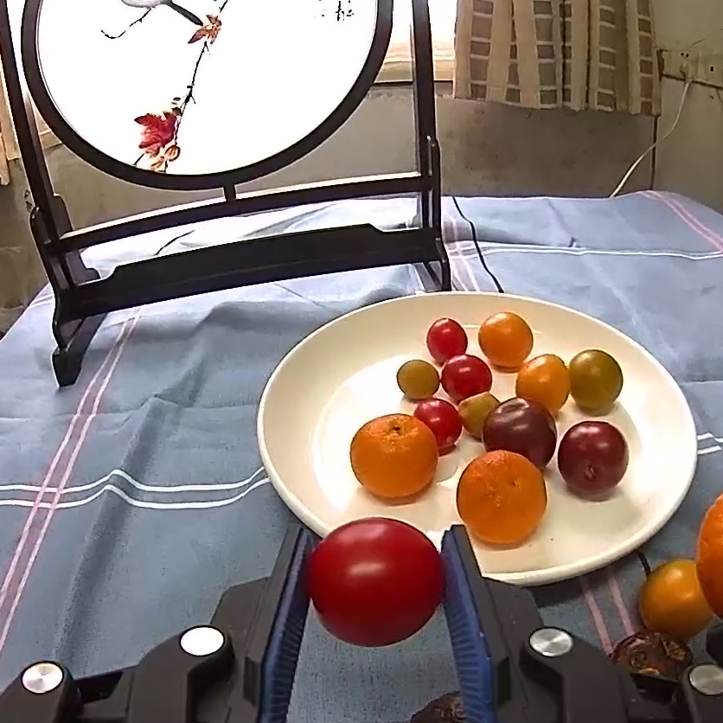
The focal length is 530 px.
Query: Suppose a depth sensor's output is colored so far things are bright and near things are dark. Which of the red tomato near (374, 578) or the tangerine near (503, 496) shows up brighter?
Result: the tangerine
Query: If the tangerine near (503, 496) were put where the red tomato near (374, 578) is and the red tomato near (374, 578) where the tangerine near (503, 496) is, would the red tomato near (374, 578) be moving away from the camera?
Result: yes
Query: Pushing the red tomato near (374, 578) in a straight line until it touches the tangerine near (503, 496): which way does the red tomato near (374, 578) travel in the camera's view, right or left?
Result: right
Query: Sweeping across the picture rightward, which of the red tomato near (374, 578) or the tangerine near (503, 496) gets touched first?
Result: the red tomato
